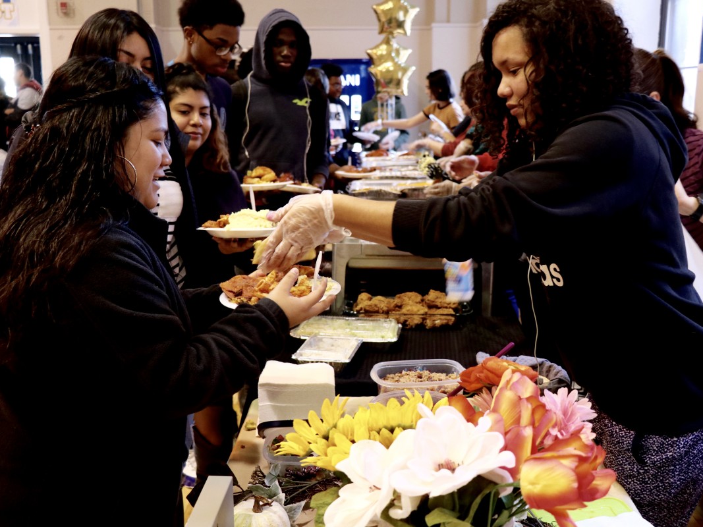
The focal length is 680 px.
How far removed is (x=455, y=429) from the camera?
70cm

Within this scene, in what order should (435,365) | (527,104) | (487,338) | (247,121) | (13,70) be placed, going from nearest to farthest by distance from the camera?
(527,104), (435,365), (487,338), (247,121), (13,70)

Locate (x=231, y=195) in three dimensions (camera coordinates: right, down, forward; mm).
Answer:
(-481, -274, 2724)

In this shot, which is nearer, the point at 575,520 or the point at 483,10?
the point at 575,520

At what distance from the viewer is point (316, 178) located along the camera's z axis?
407 cm

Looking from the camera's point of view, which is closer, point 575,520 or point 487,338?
point 575,520

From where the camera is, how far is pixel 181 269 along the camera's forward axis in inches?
91.2

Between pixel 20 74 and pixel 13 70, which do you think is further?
pixel 13 70

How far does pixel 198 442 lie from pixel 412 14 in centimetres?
353

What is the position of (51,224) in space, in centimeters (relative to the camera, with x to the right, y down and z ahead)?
(-48, -6, 110)

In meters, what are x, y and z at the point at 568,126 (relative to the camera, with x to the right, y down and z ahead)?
(0.43, -0.27, 1.33)

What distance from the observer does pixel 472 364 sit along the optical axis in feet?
6.57

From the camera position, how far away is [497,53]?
1.43 metres

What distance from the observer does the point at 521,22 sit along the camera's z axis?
1381 mm

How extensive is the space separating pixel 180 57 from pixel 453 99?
14.4 ft

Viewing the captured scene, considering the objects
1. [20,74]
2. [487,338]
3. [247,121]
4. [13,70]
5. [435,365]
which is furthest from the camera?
[13,70]

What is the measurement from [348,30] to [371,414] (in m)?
10.4

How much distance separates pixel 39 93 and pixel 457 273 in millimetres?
1593

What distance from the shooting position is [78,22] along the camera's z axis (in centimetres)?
945

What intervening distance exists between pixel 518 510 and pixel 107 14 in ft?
6.27

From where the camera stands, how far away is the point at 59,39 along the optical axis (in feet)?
31.0

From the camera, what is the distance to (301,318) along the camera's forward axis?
1.32 m

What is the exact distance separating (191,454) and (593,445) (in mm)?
2542
